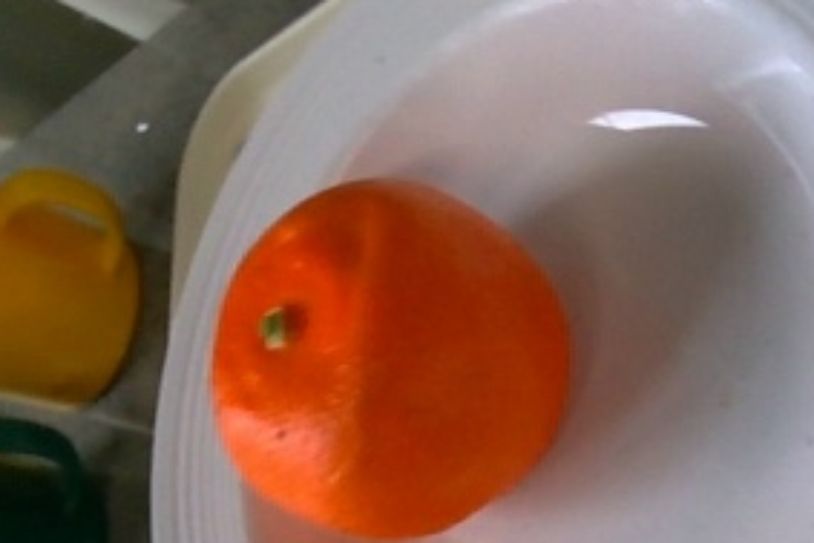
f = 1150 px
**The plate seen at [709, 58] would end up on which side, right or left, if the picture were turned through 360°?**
right

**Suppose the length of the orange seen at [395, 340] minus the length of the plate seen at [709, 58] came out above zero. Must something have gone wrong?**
yes

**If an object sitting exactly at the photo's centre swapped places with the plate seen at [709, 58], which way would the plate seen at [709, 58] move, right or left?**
left

